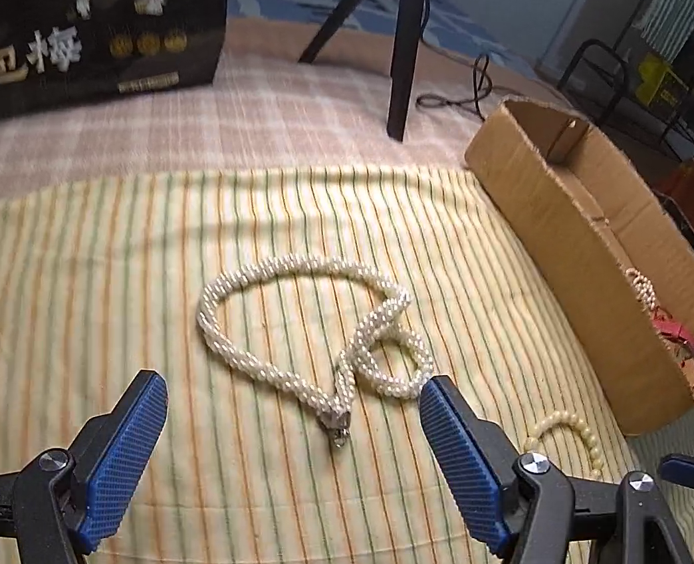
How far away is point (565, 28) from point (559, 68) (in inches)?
10.04

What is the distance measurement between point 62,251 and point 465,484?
0.640 feet

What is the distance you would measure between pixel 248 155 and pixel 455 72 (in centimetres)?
33.7

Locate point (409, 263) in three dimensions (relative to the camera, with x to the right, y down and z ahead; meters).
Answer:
(0.036, -0.010, 0.235)

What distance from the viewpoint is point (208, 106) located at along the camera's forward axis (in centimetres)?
26.6

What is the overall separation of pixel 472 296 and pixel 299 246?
107 millimetres

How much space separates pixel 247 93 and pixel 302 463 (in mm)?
266

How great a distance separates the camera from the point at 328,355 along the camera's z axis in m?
0.19

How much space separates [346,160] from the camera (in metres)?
0.27

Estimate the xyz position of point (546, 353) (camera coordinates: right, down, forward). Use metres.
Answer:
(0.124, 0.044, 0.230)

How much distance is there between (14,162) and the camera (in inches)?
7.23

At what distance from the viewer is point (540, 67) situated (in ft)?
6.00

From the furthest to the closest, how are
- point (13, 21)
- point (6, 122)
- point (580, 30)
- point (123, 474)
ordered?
point (580, 30), point (6, 122), point (13, 21), point (123, 474)

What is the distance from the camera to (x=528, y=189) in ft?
0.85

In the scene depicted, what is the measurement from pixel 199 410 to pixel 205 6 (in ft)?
0.85

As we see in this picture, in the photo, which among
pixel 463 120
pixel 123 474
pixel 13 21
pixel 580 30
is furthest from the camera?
pixel 580 30

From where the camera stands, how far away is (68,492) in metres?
0.06

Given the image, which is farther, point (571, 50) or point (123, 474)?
point (571, 50)

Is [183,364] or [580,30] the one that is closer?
[183,364]

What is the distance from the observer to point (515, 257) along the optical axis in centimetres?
27.0

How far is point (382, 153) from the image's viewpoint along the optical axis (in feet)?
0.95

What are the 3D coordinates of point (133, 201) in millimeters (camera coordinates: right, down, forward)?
(-113, -43, 195)
